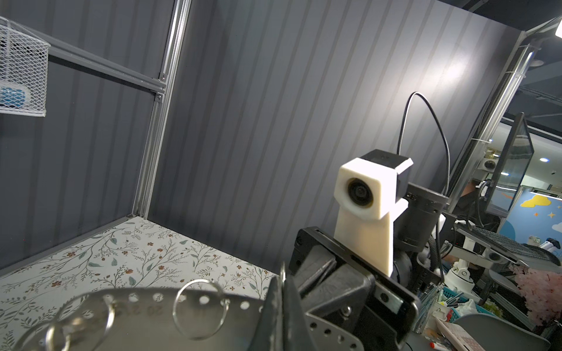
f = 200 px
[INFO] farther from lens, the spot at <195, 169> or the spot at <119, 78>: the spot at <195, 169>
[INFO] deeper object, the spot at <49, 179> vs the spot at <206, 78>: the spot at <206, 78>
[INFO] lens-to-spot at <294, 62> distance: 644 millimetres
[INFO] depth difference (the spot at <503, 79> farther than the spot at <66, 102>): 127 millimetres
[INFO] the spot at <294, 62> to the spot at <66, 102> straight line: 597 millimetres
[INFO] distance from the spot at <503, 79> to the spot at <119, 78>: 1085 millimetres
